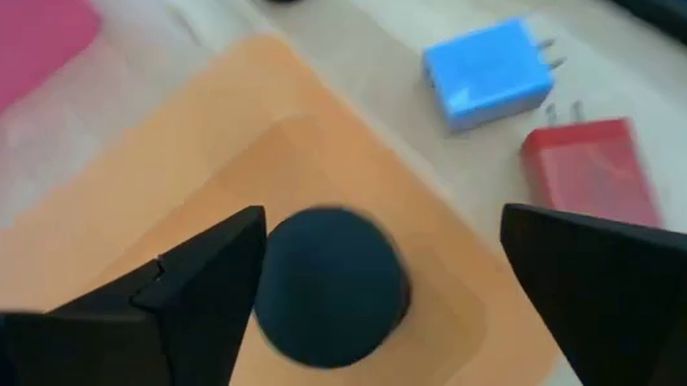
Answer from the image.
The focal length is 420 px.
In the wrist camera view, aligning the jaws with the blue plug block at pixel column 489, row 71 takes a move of 6.3 cm right and 1.9 cm up.
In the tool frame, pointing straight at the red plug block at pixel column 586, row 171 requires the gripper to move down.
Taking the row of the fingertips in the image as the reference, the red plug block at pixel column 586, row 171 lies above it.
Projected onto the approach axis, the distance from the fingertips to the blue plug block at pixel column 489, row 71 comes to 12.3 cm.
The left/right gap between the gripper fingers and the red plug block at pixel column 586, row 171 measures 10.0 cm right.
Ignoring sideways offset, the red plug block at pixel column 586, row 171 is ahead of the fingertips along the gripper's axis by 8.2 cm.
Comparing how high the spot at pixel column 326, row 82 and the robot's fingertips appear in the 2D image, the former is higher.
